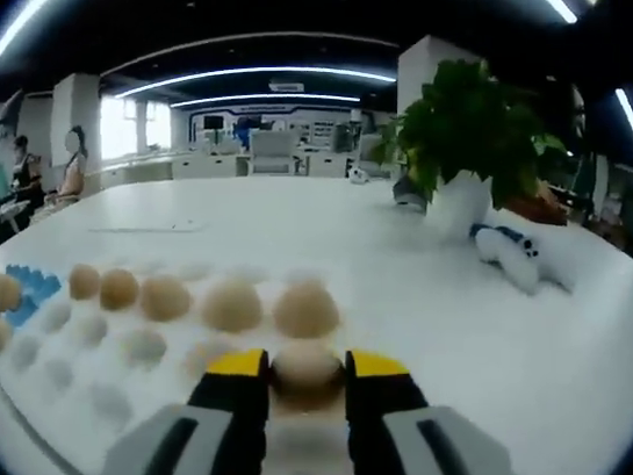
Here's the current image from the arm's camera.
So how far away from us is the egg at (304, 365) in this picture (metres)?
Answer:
0.099 m
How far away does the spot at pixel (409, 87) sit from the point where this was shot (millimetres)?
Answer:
2794 mm
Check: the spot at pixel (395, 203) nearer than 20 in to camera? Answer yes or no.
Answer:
no
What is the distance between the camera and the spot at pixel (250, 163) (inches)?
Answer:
92.5 in
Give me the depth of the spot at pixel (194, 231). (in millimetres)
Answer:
373 mm
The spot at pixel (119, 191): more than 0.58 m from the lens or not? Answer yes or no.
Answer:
yes
